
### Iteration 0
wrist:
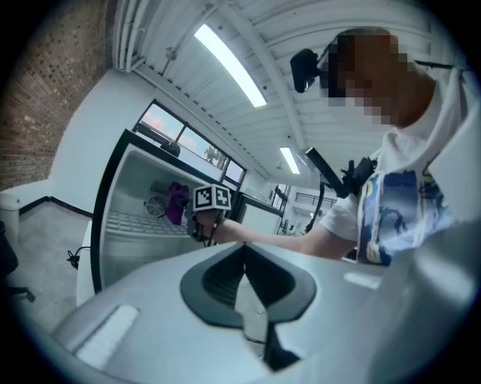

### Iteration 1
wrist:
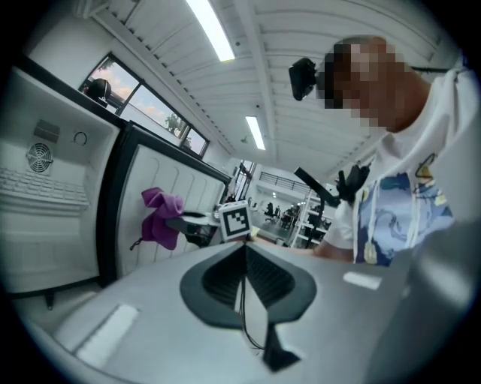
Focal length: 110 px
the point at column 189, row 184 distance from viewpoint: 0.31 m
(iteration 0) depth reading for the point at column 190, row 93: 1.72 m
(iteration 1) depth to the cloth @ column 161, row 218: 0.20 m
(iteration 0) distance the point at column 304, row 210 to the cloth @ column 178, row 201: 4.37 m
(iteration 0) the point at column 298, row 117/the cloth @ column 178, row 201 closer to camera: the cloth @ column 178, row 201
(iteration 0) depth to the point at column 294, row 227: 3.86 m
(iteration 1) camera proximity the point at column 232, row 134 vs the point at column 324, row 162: the point at column 324, row 162
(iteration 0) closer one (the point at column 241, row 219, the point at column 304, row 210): the point at column 241, row 219
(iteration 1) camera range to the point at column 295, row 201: 3.82 m
